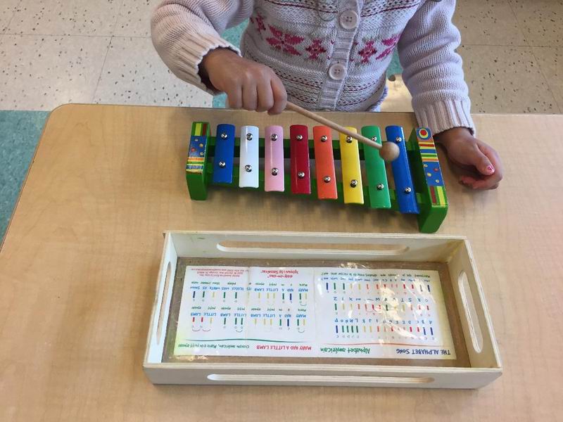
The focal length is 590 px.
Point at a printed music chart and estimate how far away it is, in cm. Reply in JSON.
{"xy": [313, 313], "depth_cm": 60.8}
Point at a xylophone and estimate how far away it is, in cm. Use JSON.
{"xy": [325, 166], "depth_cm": 68.5}
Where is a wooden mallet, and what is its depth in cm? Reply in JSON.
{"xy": [383, 148], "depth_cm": 65.3}
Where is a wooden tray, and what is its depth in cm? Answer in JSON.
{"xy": [326, 254], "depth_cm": 64.4}
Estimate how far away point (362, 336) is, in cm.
59.7
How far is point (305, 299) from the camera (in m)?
0.617
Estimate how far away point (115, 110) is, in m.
0.755
